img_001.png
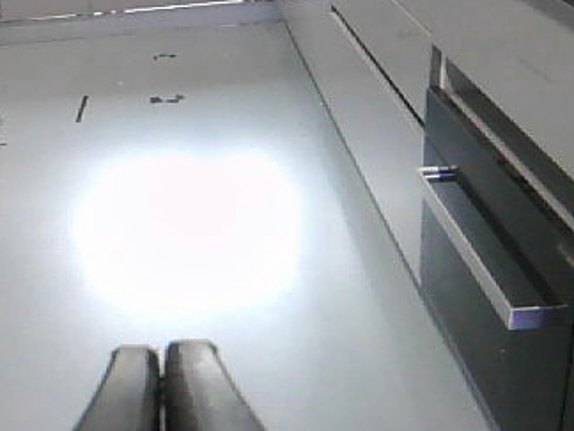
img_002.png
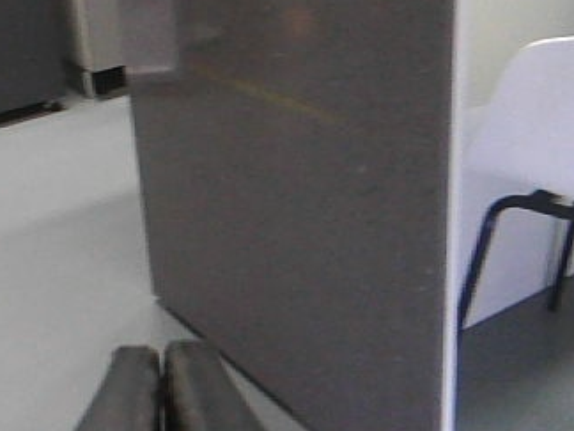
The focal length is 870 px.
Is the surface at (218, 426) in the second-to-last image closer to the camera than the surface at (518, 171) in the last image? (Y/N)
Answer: Y.
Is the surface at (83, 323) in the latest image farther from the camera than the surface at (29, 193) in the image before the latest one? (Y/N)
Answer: N.
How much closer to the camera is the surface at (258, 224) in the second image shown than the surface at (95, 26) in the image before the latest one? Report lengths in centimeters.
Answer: 233
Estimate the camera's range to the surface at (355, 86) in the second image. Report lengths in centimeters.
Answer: 113
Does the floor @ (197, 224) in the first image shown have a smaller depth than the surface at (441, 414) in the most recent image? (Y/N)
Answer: N.
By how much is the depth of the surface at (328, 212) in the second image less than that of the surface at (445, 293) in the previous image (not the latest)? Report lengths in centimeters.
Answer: 28
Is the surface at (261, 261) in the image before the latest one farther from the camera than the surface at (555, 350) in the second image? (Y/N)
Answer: Y.
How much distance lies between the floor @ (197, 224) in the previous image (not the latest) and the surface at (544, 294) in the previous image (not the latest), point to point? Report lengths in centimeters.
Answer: 120
